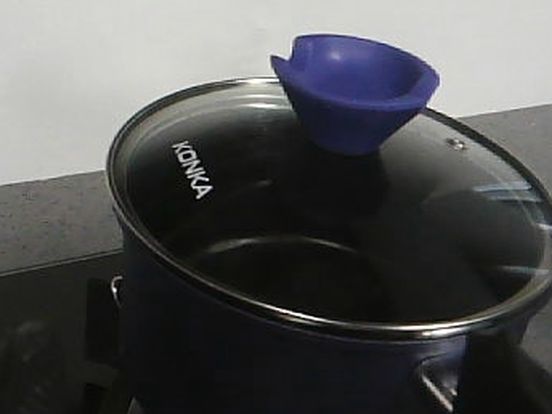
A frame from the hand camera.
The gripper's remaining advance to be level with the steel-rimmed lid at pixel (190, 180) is 0.16 m.
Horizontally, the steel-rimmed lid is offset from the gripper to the left.
